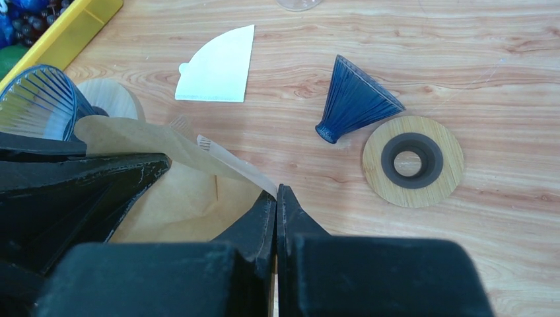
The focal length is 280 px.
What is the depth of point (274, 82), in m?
0.386
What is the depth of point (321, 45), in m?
0.378
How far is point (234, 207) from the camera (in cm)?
17.6
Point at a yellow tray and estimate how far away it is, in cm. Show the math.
Location: (59, 45)
Endpoints: (46, 32), (74, 58)
Size in the image = sqrt((74 - 46)**2 + (58 - 32)**2) = 38 px
Actual size ~ 6.1 cm
Distance from the camera = focal length * actual size / size in the image = 280 * 6.1 / 38 = 44.9 cm
